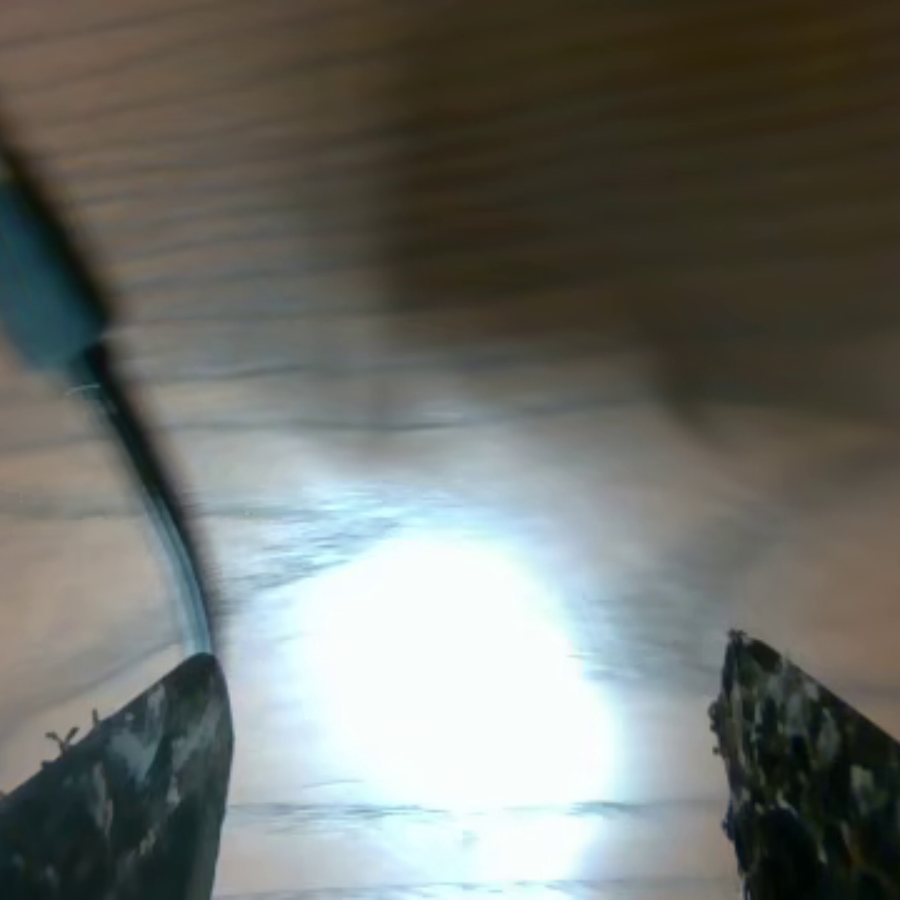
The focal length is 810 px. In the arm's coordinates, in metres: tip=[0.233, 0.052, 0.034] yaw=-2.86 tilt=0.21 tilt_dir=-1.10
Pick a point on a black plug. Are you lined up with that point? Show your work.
Black plug: pixel (1, 213)
Going straight down, the gripper lands at: (466, 588)
Offset right in the picture ≈ -0.071 m
Offset up in the picture ≈ 0.062 m
Picture right, in the arm's axes = (cos(yaw), sin(yaw)) = (cos(-2.86), sin(-2.86)) = (-0.961, -0.278)
Picture up, in the arm's axes = (-sin(yaw), cos(yaw)) = (0.278, -0.961)
Move = offset right × picture right + offset up × picture up = -0.071 × (-0.961, -0.278) + 0.062 × (0.278, -0.961) = (0.085, -0.040) m
New position = tip + move = (0.233, 0.052) + (0.085, -0.040) = (0.318, 0.012) m
Distance to move = √(0.085² + (-0.040)²) = 0.094 m
Lined up (within 0.02 m)? 0.094 ≥ 0.02, so no
